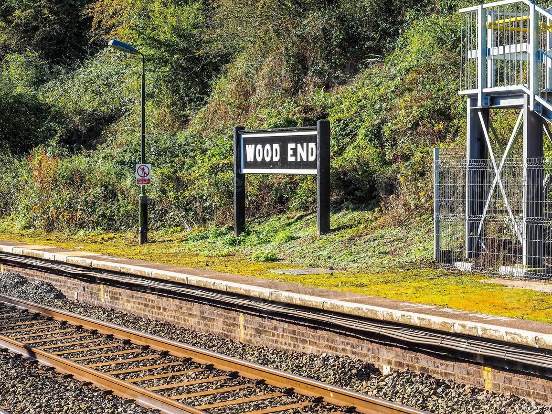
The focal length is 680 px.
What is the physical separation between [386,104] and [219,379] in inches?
472

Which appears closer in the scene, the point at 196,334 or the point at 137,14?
the point at 196,334

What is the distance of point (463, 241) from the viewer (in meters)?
12.5

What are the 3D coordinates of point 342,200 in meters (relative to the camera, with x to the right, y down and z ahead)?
(1.68, -0.17, 17.43)

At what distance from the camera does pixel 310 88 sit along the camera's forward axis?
891 inches

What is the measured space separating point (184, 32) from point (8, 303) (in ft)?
60.2

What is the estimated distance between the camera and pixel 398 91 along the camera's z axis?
61.1ft

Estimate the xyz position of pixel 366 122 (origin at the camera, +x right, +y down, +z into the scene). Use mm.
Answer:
(2370, -2240, 18054)

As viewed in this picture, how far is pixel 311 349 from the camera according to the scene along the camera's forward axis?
8.72 metres

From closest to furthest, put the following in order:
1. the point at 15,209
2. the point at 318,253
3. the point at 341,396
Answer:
the point at 341,396 → the point at 318,253 → the point at 15,209

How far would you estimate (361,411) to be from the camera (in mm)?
6643

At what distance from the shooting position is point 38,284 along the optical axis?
1440 cm

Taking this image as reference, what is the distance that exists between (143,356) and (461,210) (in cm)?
653

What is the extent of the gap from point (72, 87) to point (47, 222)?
44.8ft

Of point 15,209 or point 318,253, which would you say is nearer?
point 318,253

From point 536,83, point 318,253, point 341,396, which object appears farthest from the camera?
point 318,253

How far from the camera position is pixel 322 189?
51.5 feet

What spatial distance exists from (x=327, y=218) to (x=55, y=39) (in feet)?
102

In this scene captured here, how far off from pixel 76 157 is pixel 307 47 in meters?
9.67

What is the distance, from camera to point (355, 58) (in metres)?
22.8

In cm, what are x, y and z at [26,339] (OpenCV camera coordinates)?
(-367, 195, 1002)

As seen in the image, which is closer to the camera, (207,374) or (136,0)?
(207,374)

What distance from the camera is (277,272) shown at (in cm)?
1267
